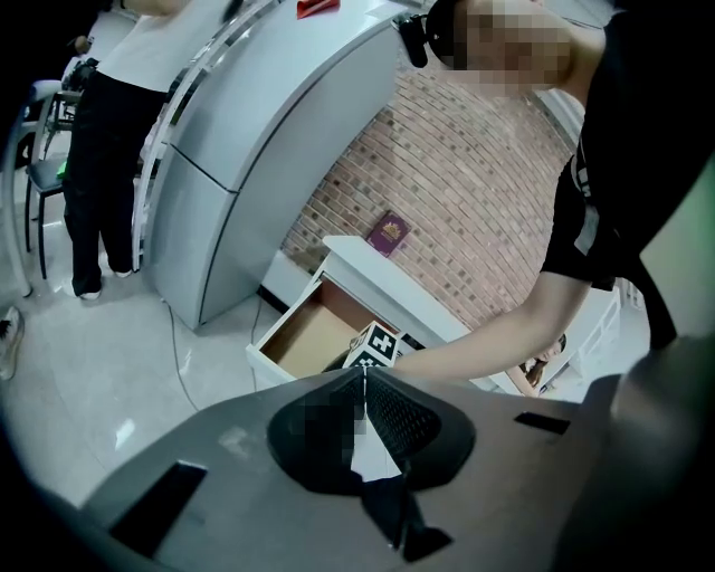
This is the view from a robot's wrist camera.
Depth-wise, how much farther is the small dark red booklet seen at column 389, row 234 than point column 241, row 199? A rough figure will do. -> Approximately 45 centimetres
Distance of the tall grey fridge seen at column 225, row 155 relative to point column 312, row 251? A rough figure will do. -> Approximately 71 centimetres
Estimate the distance from the camera to the brick wall seen at column 468, row 191. A rough figure will do. -> Approximately 81 centimetres
Q: distance between the brick wall seen at column 468, row 191 and the small dark red booklet seen at column 389, row 234? A rough figure will do. -> Approximately 54 centimetres
Estimate the distance from the camera to point column 267, row 270. A rough figure will do. -> Approximately 105 centimetres
Which is farther out, point column 496, row 279 or point column 375, row 291? -> Point column 496, row 279
